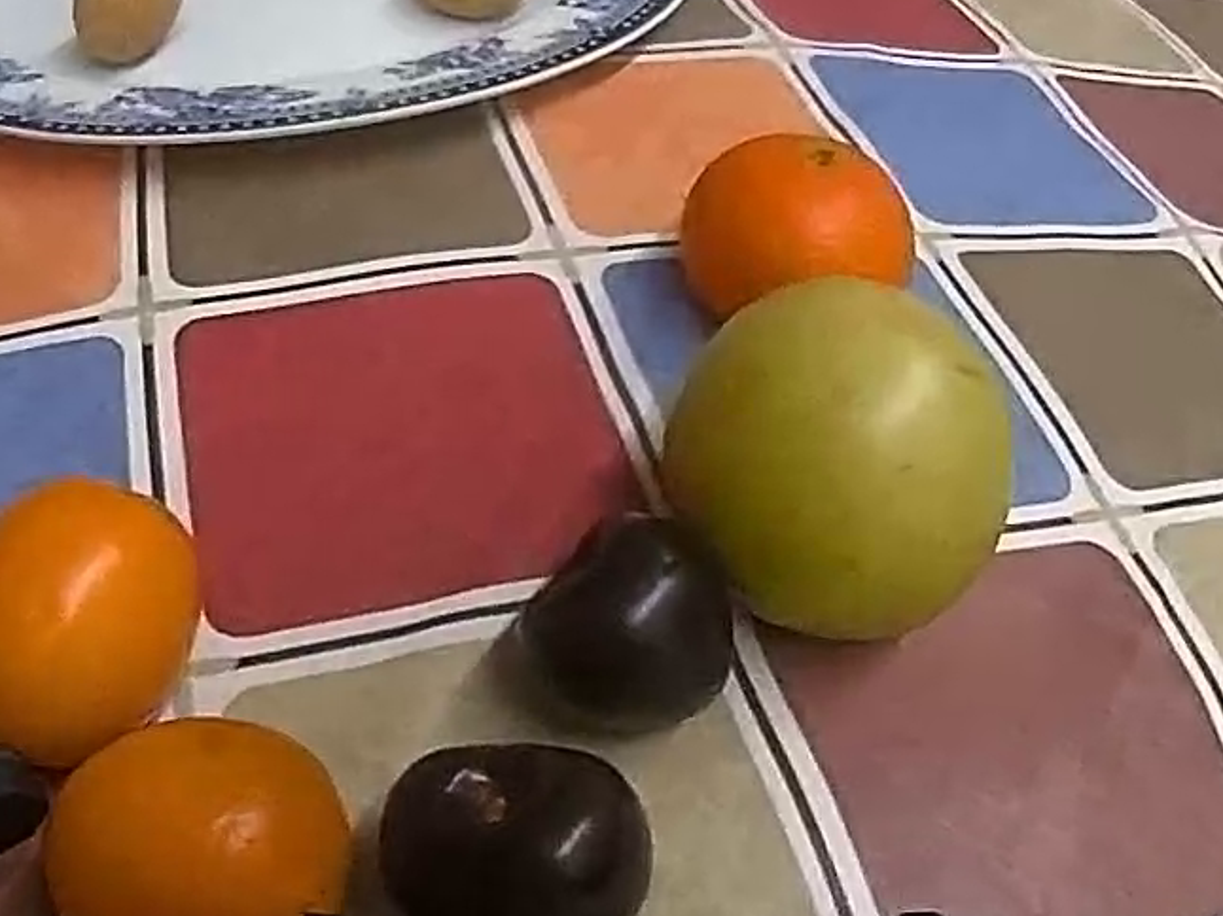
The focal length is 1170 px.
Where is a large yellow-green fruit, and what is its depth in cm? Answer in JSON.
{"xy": [839, 440], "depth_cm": 13.9}
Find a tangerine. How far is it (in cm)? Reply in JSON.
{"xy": [197, 841], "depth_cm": 11.3}
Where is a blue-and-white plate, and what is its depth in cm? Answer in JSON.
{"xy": [301, 36], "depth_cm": 23.7}
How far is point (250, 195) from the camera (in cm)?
20.8
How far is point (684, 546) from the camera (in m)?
0.146
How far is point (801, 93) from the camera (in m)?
0.250
